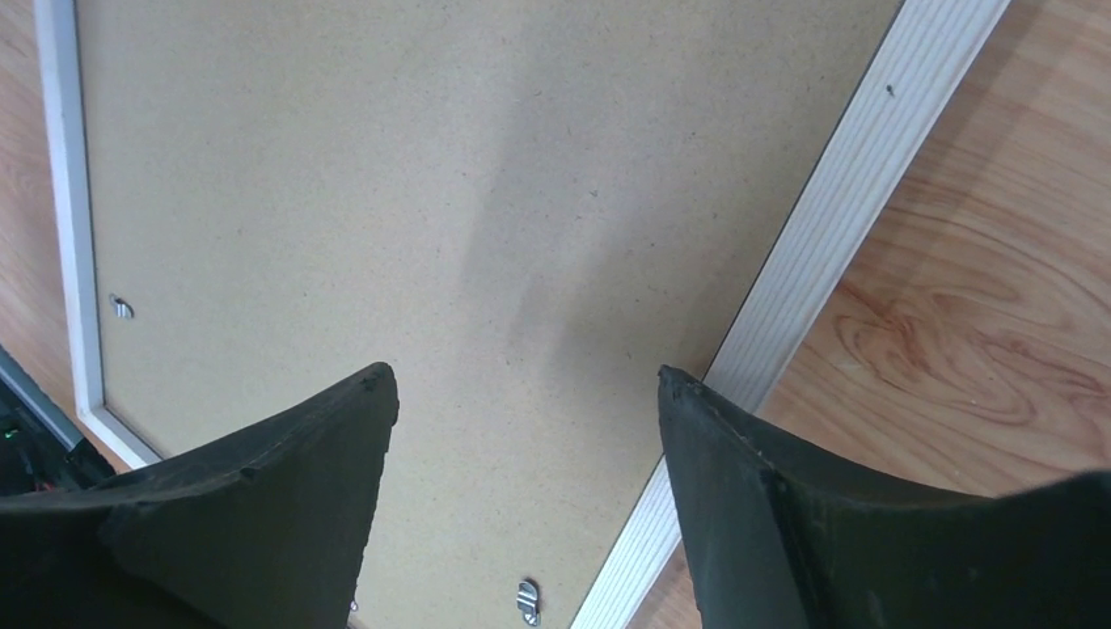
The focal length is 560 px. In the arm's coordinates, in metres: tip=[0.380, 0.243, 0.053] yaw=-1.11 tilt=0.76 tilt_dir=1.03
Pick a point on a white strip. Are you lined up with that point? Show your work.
White strip: at (938, 32)
Where the gripper would land, going straight down: (568, 351)
Error right in the image ≈ 0.083 m
Error up in the image ≈ 0.078 m
Image right, in the arm's axes = (cos(yaw), sin(yaw)) = (cos(-1.11), sin(-1.11)) = (0.445, -0.896)
Image up, in the arm's axes = (-sin(yaw), cos(yaw)) = (0.896, 0.445)
Move = error right × image right + error up × image up = 0.083 × (0.445, -0.896) + 0.078 × (0.896, 0.445) = (0.107, -0.040) m
New position = tip + move = (0.380, 0.243) + (0.107, -0.040) = (0.487, 0.203) m
Length of the move = √(0.107² + (-0.040)²) = 0.114 m
Lined up (within 0.02 m)? 0.114 ≥ 0.02, so no
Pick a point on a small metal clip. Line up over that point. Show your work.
Small metal clip: at (526, 590)
Where the gripper would land, going straight down: (568, 351)
Error right in the image ≈ -0.021 m
Error up in the image ≈ -0.099 m
Image right, in the arm's axes = (cos(yaw), sin(yaw)) = (cos(-1.11), sin(-1.11)) = (0.445, -0.896)
Image up, in the arm's axes = (-sin(yaw), cos(yaw)) = (0.896, 0.445)
Move = error right × image right + error up × image up = -0.021 × (0.445, -0.896) + (-0.099) × (0.896, 0.445) = (-0.098, -0.025) m
New position = tip + move = (0.380, 0.243) + (-0.098, -0.025) = (0.282, 0.218) m
Length of the move = √((-0.098)² + (-0.025)²) = 0.101 m
Already lined up (within 0.02 m)? 0.101 ≥ 0.02, so no
